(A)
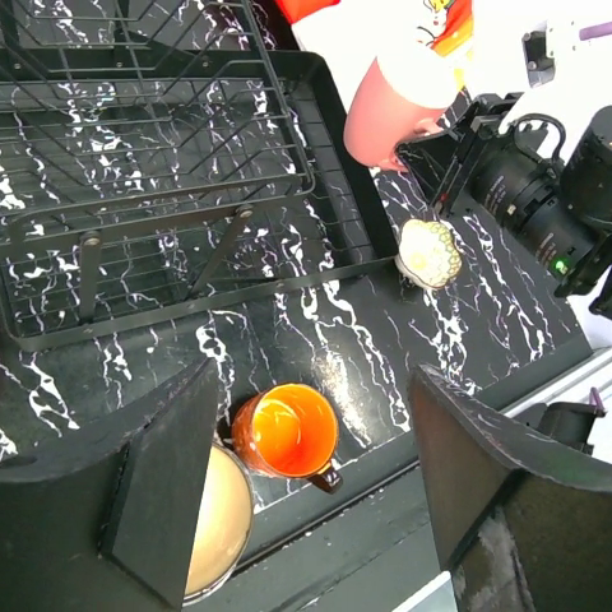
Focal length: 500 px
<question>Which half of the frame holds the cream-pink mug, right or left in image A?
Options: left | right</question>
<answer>right</answer>
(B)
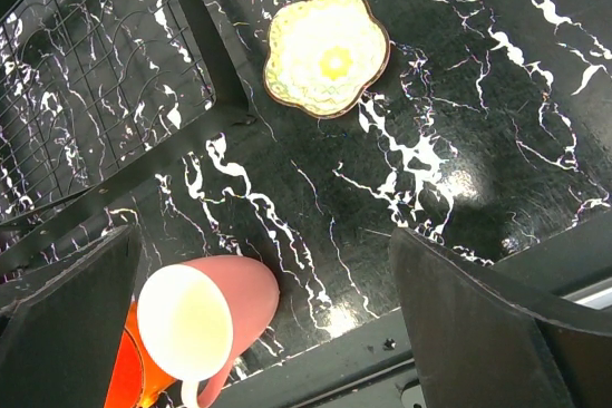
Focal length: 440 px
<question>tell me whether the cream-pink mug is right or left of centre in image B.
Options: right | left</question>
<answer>left</answer>
